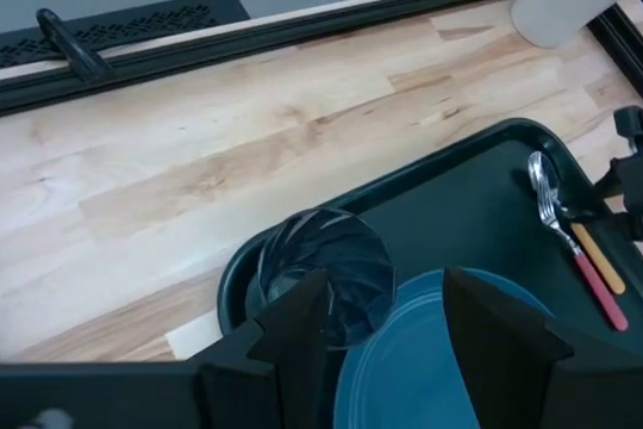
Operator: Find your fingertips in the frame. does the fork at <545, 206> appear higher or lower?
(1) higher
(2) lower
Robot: 1
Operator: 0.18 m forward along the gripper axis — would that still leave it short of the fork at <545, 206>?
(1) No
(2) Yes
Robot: 2
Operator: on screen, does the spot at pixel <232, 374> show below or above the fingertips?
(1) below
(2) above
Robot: 1
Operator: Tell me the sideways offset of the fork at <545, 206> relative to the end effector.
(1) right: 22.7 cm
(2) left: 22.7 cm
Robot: 1
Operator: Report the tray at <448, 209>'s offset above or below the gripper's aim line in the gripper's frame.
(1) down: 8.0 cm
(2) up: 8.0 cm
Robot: 1
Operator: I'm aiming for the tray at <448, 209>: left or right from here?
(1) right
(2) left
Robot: 1
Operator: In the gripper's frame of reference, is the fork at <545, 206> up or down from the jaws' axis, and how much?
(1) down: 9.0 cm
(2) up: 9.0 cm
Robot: 1
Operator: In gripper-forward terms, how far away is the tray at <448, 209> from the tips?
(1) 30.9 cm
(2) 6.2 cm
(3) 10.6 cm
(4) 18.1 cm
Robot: 1
